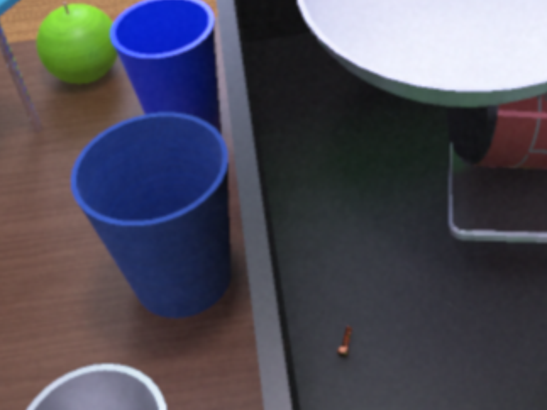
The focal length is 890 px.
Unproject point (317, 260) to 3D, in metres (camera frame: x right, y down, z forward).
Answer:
(0.028, 0.035, 0.576)

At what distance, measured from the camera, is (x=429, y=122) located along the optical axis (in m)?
0.65

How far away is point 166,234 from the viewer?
488 millimetres

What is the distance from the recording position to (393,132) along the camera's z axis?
647mm

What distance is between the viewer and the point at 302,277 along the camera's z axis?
1.865 ft

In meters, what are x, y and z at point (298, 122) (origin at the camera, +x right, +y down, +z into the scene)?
(0.019, -0.062, 0.666)

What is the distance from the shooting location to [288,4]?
717 millimetres

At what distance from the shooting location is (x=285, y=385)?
0.33 meters

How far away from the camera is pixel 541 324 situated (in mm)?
523

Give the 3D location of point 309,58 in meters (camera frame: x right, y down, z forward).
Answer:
(0.029, -0.119, 0.717)

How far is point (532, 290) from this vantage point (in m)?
0.54

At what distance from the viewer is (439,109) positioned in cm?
65.8
